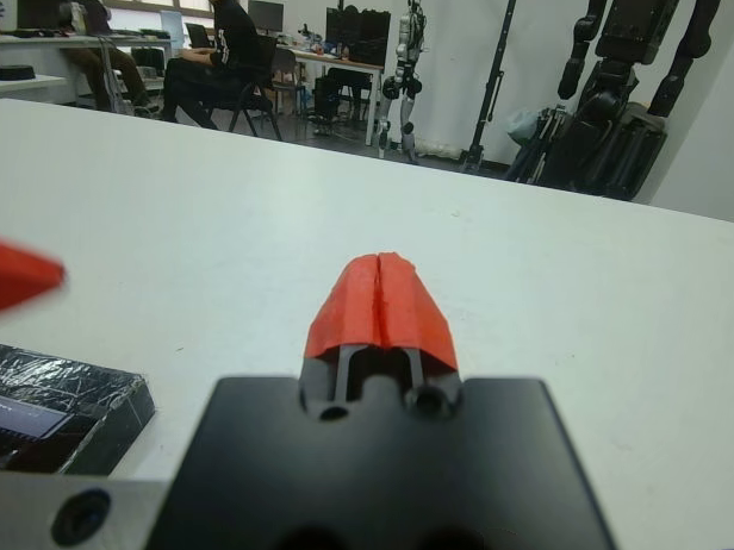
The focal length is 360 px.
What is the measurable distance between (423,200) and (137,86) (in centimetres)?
380.9

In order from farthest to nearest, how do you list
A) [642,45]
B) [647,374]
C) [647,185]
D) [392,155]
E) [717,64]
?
[392,155]
[647,185]
[717,64]
[642,45]
[647,374]

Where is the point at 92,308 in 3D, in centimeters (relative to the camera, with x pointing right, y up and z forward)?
(-17.6, -2.2, 23.0)

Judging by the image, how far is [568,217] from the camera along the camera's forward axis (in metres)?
0.478

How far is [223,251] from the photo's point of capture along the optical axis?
0.307 metres

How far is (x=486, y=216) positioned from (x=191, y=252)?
0.337m

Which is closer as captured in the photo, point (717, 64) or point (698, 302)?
point (698, 302)

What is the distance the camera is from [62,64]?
109.26 inches

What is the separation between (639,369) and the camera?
23.7cm

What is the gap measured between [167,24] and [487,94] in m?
3.171

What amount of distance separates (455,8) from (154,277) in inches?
135.49

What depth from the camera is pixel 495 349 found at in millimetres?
239

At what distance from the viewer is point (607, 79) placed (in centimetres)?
159.4

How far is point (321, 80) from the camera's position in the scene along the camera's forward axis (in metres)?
3.719

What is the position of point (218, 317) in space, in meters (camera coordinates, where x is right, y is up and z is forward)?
(-0.098, -0.028, 0.236)

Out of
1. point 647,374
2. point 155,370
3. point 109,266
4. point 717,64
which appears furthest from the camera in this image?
point 717,64

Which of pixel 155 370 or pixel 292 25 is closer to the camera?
pixel 155 370

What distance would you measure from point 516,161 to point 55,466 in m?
3.024

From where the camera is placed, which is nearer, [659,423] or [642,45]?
[659,423]

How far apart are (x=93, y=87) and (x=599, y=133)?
3.740 metres

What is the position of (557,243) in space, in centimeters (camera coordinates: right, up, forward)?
(21.6, 3.6, 40.1)

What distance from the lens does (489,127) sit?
10.384ft

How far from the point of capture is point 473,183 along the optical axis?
1.831ft
